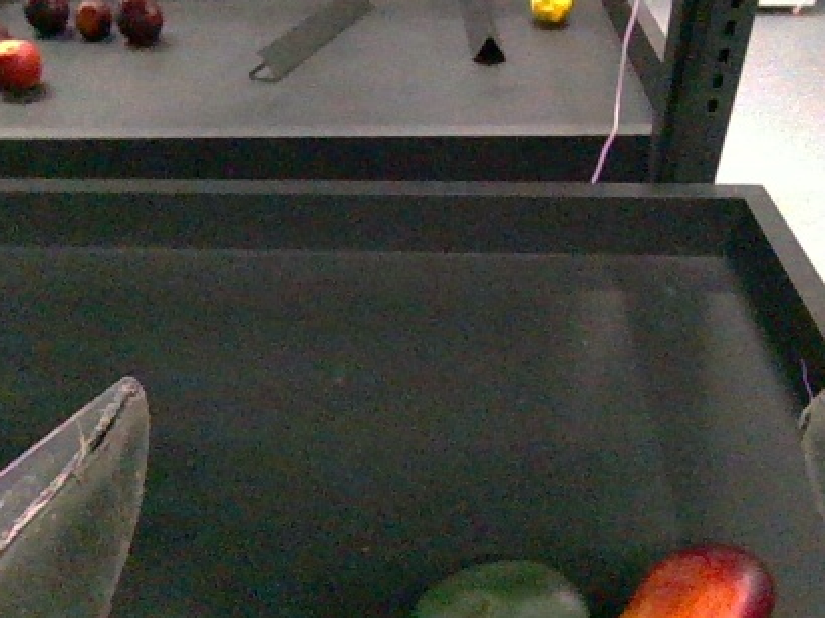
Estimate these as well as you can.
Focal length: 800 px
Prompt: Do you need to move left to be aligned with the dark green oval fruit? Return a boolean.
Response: false

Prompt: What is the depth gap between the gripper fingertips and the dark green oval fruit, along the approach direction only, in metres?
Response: around 0.199 m

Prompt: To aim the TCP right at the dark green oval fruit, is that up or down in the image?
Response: down

